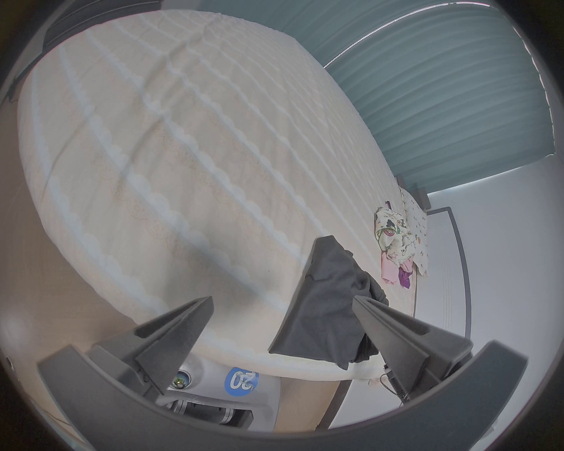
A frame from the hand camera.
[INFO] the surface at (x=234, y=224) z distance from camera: 174 millimeters
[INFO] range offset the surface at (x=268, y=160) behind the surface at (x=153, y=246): 112 millimeters
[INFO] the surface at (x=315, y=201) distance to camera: 283 millimeters
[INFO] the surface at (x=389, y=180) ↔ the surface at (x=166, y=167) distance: 1170 millimeters
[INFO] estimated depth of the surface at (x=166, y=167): 133 millimeters
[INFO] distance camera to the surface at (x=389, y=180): 887 millimeters
